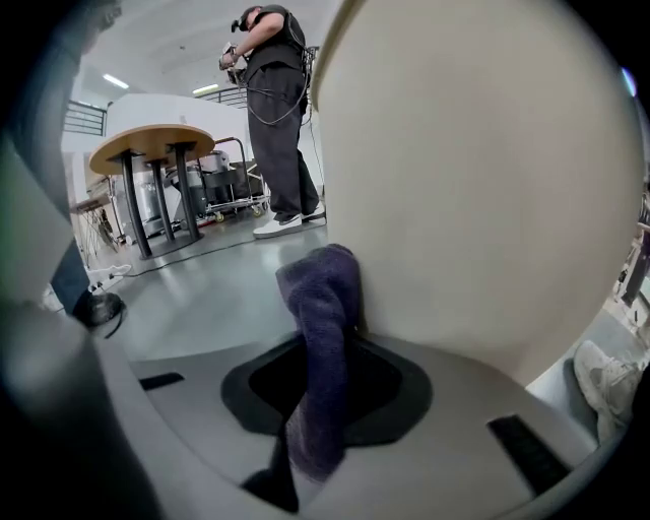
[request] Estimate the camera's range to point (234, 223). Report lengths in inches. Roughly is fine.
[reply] 54
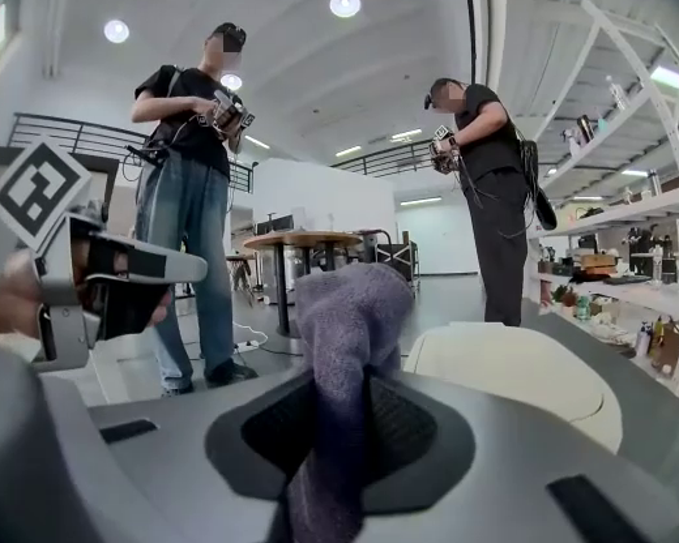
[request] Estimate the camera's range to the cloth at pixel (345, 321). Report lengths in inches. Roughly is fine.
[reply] 4
